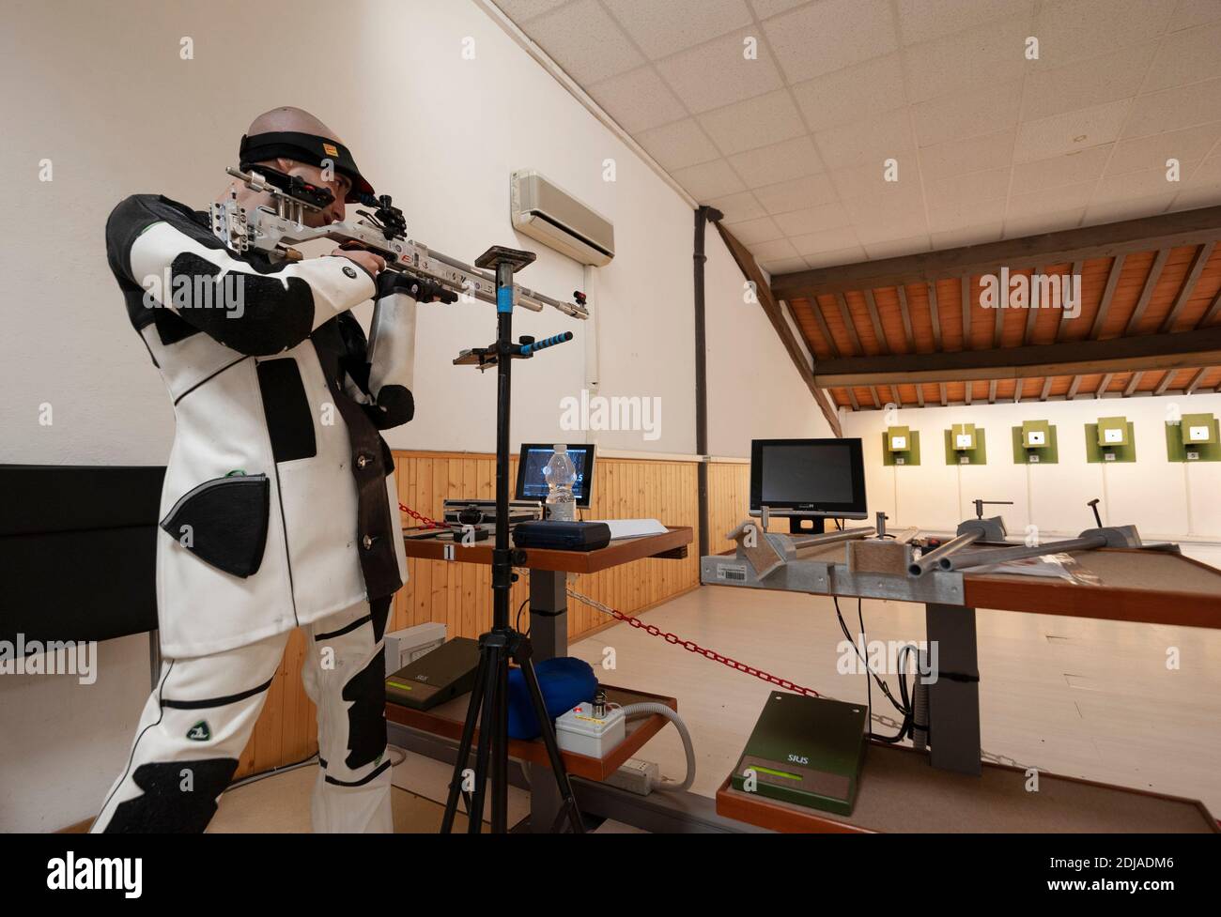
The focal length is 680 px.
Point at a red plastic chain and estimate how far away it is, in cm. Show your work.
Location: (662, 634)
Opposite edges: (398, 506), (819, 696)
Span in the image = √((819 − 398)² + (696 − 506)²) = 462 px
Real span ≈ 152.4 cm
Distance = focal length × real span ÷ span in the image = 680 × 152.4 ÷ 462 = 224.3 cm
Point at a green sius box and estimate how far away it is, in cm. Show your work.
Location: (805, 753)
Opposite edges: (734, 769), (865, 741)
Span in the image = √((865 − 734)² + (769 − 741)²) = 134 px
Real span ≈ 29.7 cm
Distance = focal length × real span ÷ span in the image = 680 × 29.7 ÷ 134 = 150.7 cm
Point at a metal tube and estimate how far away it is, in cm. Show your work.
Location: (1020, 553)
Opposite edges: (939, 563), (1105, 541)
Span in the image = √((1105 − 939)² + (563 − 541)²) = 167 px
Real span ≈ 32.0 cm
Distance = focal length × real span ÷ span in the image = 680 × 32.0 ÷ 167 = 130.3 cm
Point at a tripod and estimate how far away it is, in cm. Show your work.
Location: (504, 631)
Opposite edges: (500, 831), (504, 250)
Span in the image = √((504 − 500)² + (831 − 250)²) = 581 px
Real span ≈ 128.6 cm
Distance = focal length × real span ÷ span in the image = 680 × 128.6 ÷ 581 = 150.5 cm
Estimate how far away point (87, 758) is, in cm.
186.3
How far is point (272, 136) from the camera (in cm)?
141.8
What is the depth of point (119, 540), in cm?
168.5
